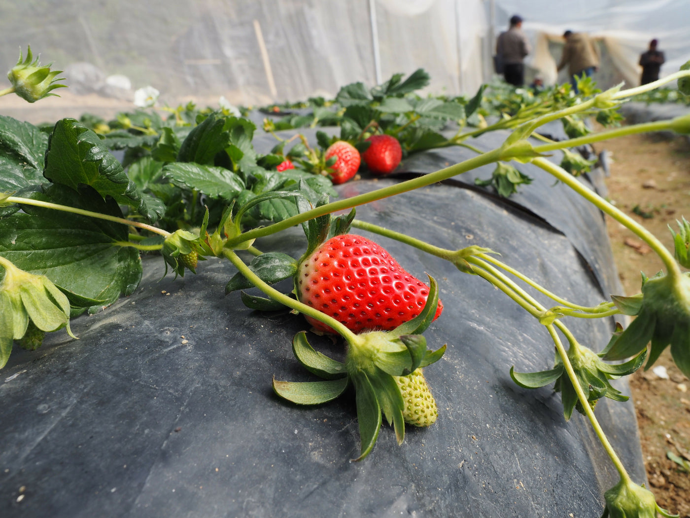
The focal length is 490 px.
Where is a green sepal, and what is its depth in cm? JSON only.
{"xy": [366, 414], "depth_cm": 13.3}
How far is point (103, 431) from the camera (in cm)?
12.2
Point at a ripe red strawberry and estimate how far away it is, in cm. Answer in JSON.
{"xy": [360, 285], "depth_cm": 15.5}
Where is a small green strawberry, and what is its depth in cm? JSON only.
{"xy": [417, 399], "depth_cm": 14.1}
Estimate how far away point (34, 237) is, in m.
0.164
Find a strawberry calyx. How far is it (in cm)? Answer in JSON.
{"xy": [373, 376], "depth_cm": 13.2}
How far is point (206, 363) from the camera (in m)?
0.146
